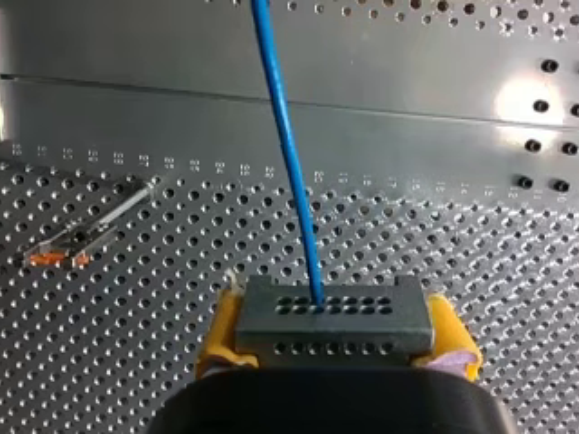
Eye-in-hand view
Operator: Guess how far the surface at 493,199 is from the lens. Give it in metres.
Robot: 0.438m
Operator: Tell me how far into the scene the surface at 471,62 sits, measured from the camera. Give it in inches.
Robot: 16.1in
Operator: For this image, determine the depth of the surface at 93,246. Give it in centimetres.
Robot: 31.4cm
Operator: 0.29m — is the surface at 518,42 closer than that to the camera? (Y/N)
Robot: N
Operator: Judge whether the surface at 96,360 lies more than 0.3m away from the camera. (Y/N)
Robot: Y
